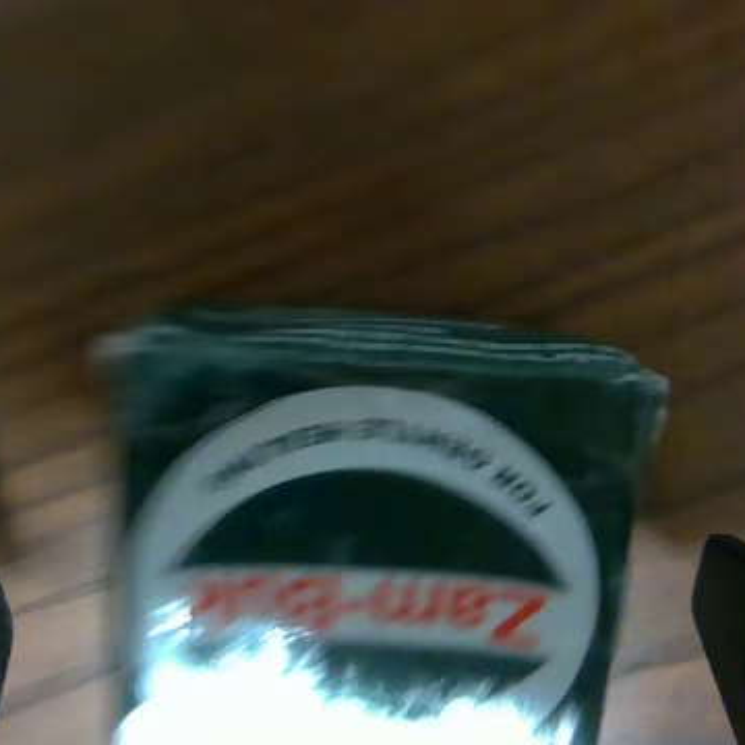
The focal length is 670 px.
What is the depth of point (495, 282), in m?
0.096
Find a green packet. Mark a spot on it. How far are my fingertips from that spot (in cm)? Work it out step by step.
Where the fingertips would meet: at (334, 616), depth ≈ 9.5 cm
Green packet: at (385, 464), depth ≈ 8.2 cm
Ahead = object depth - fingertip depth = 8.2 - 9.5 = -1.3 cm
Right of the fingertips ≈ 0.6 cm
Down from the fingertips ≈ -2.3 cm
Total distance = sqrt(ahead^2 + right^2 + down^2) = sqrt((-1.3)^2 + 0.6^2 + (-2.3)^2) = 2.7 cm
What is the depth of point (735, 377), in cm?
9.9
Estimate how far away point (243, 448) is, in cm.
8.2
